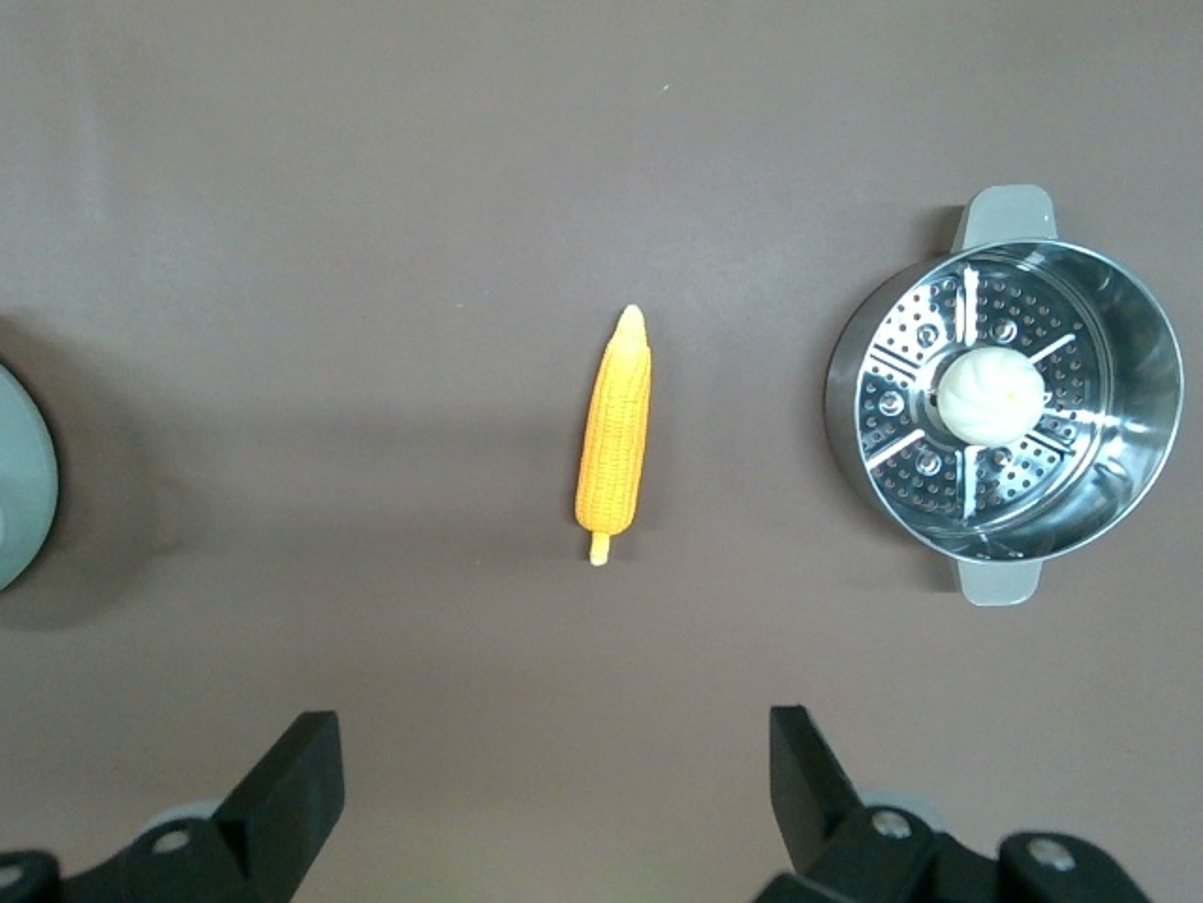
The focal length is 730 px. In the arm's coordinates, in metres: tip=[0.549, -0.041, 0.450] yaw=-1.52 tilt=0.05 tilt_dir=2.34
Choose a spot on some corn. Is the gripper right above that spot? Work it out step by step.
Corn: at (615, 431)
Where the gripper would land: (605, 454)
Offset right in the picture ≈ 0.008 m
Offset up in the picture ≈ 0.018 m
Picture right, in the arm's axes = (cos(yaw), sin(yaw)) = (cos(-1.52), sin(-1.52)) = (0.051, -0.999)
Picture up, in the arm's axes = (-sin(yaw), cos(yaw)) = (0.999, 0.051)
Move = offset right × picture right + offset up × picture up = 0.008 × (0.051, -0.999) + 0.018 × (0.999, 0.051) = (0.018, -0.007) m
Goal = tip + move = (0.549, -0.041) + (0.018, -0.007) = (0.567, -0.048) m
Length of the move = √(0.018² + (-0.007)²) = 0.019 m
Lined up (within 0.02 m)? 0.019 < 0.02, so yes
